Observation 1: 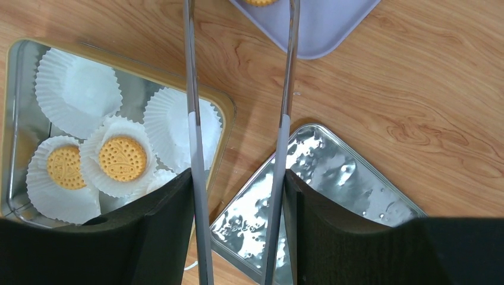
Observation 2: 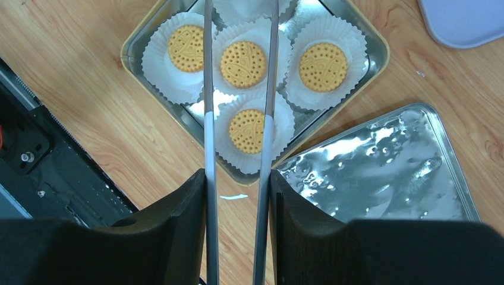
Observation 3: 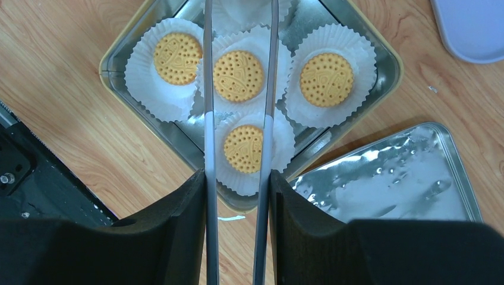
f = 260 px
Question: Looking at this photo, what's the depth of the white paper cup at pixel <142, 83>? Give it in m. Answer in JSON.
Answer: {"answer_m": 0.239}

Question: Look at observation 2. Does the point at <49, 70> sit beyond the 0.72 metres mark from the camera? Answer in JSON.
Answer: {"answer": false}

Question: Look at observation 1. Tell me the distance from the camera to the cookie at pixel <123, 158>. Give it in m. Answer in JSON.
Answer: {"answer_m": 0.261}

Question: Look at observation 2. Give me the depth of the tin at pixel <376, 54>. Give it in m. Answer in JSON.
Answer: {"answer_m": 0.232}

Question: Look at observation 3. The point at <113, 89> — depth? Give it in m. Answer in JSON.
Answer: {"answer_m": 0.222}

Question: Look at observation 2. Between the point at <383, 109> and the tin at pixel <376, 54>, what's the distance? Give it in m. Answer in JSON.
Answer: {"answer_m": 0.066}

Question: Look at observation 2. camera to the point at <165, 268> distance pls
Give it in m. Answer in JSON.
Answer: {"answer_m": 0.066}

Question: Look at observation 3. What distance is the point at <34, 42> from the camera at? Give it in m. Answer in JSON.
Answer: {"answer_m": 0.273}

